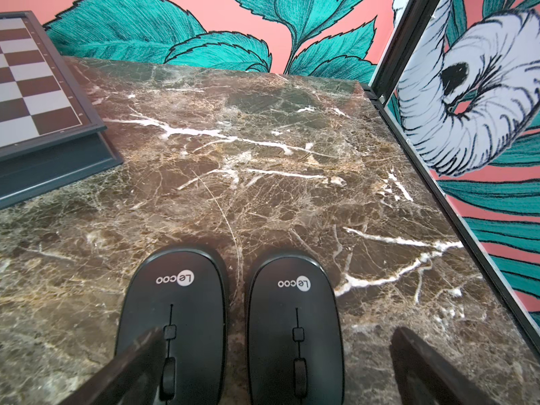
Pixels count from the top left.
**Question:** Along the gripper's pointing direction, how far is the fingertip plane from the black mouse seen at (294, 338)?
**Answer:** About 0.017 m, forward only.

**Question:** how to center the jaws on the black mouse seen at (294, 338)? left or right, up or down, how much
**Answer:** About 0.009 m right and 0.025 m down.

